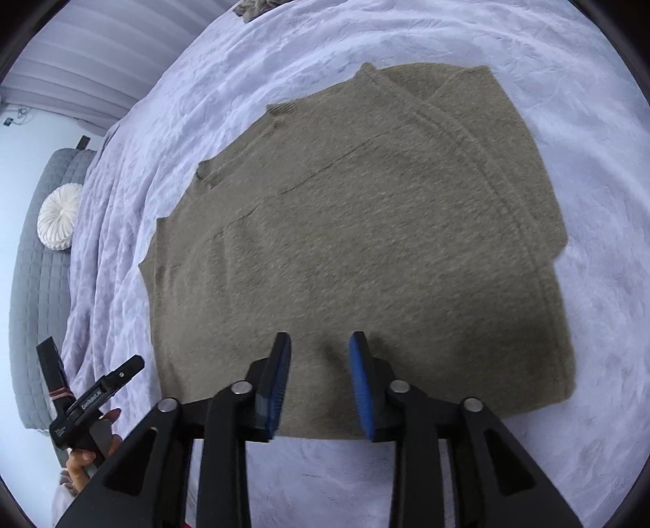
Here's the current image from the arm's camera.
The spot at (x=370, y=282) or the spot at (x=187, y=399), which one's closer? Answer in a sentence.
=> For the spot at (x=187, y=399) versus the spot at (x=370, y=282), closer to the camera is the spot at (x=370, y=282).
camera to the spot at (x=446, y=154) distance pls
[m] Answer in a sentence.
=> Measured from the camera, the spot at (x=446, y=154) is 0.131 m away.
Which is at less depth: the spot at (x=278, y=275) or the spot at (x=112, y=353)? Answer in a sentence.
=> Depth-wise, of the spot at (x=278, y=275) and the spot at (x=112, y=353), the nearer is the spot at (x=278, y=275).
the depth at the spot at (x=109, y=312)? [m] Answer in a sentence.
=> The distance between the lens and the spot at (x=109, y=312) is 0.499 m.
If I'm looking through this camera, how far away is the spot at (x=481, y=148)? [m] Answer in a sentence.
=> Relative to the camera, the spot at (x=481, y=148) sits at a depth of 0.117 m.
